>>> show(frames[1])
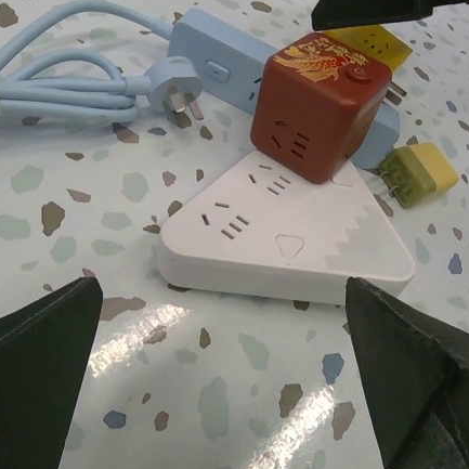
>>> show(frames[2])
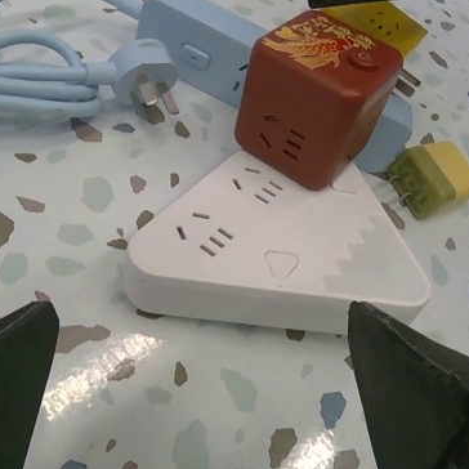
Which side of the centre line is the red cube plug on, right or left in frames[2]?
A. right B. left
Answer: A.
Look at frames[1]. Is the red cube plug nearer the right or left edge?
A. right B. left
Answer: A.
